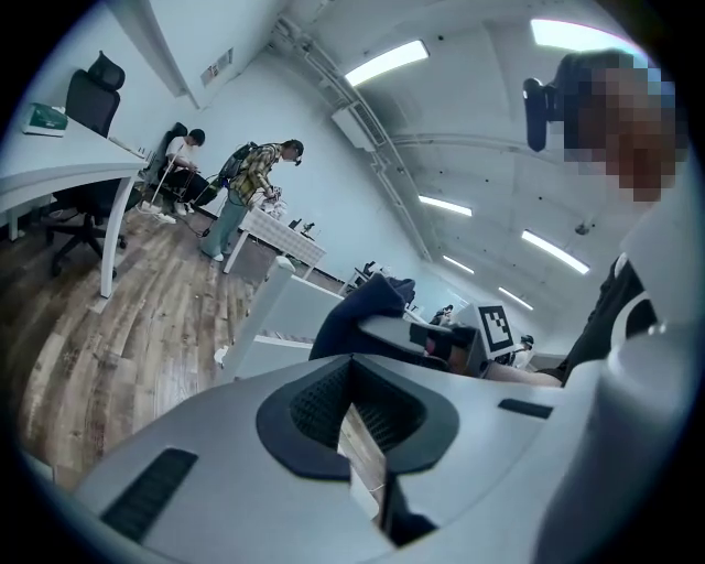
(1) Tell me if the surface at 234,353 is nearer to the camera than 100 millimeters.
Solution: no
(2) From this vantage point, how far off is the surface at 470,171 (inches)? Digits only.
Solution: 94.9
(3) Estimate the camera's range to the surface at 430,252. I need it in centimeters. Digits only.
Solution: 571.1
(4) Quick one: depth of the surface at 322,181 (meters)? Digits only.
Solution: 3.058
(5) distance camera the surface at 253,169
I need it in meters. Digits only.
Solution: 1.263
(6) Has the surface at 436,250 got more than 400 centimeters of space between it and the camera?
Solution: yes
